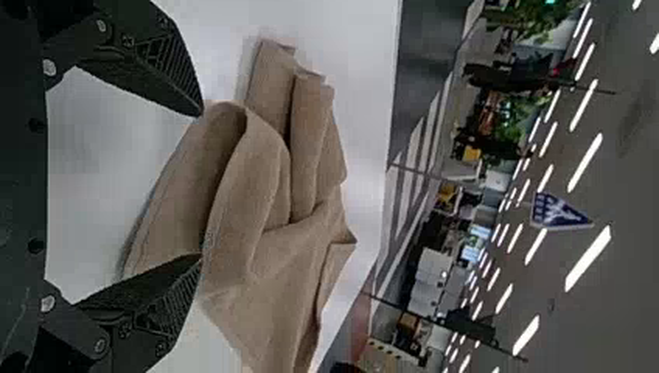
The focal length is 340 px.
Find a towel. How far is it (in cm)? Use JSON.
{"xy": [257, 170], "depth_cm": 27.1}
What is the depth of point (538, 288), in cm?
597.9
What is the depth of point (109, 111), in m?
0.188
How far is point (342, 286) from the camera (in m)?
0.746
